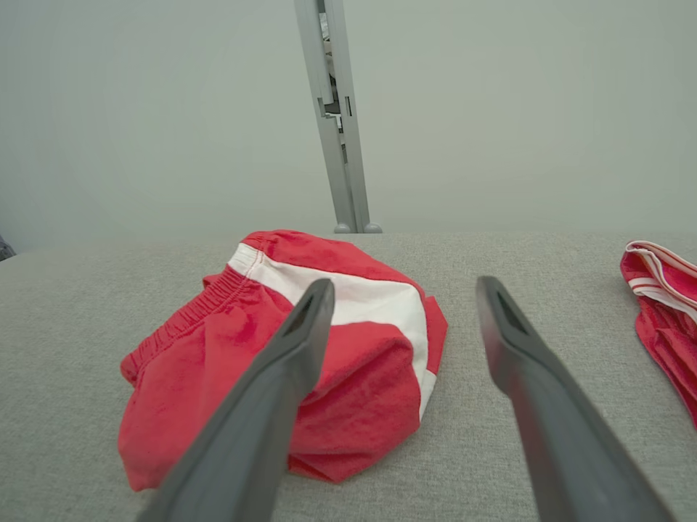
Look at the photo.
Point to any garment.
x=226, y=359
